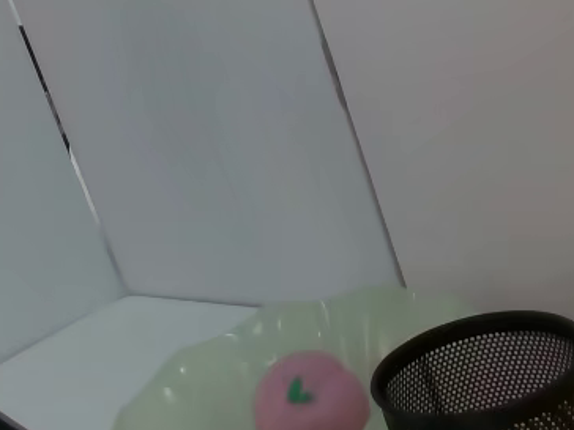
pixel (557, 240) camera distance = 58.2 cm
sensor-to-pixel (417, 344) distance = 40.5 cm
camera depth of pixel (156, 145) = 84.2 cm
